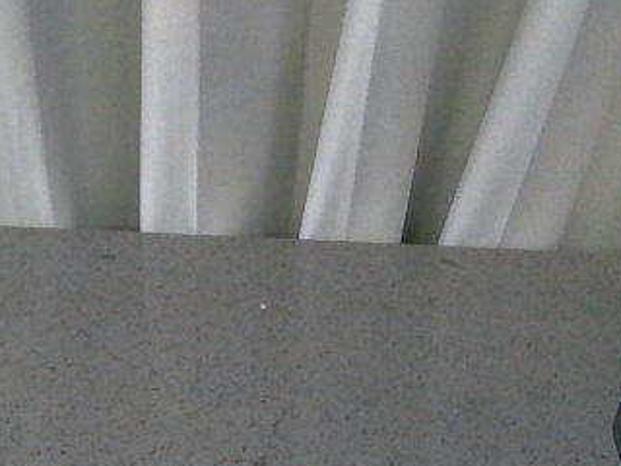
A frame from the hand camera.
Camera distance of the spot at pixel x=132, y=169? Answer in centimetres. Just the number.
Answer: 65.2
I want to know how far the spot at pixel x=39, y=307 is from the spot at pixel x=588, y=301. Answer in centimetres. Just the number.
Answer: 41.8
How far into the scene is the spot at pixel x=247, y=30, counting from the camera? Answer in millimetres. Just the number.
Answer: 567
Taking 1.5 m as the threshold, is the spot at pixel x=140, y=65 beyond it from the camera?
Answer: No.
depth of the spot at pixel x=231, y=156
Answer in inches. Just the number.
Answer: 24.5
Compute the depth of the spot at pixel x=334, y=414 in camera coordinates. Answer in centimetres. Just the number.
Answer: 48.9
